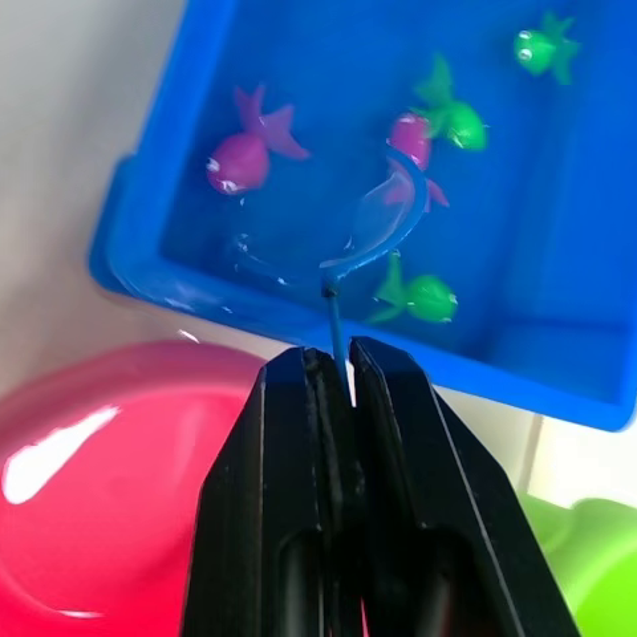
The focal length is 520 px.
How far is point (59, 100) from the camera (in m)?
0.175
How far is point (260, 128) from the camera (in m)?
0.186
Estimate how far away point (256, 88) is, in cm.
18.5
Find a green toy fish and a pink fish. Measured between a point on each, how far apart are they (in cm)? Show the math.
Green toy fish: at (453, 118), depth: about 21.4 cm
Pink fish: at (238, 165), depth: about 17.5 cm
Gap across the image: about 8.9 cm
Depth gap = 21.4 - 17.5 = 3.9 cm
Total distance = sqrt(gap across the image^2 + depth gap^2) = sqrt(8.9^2 + 3.9^2) = 9.7 cm
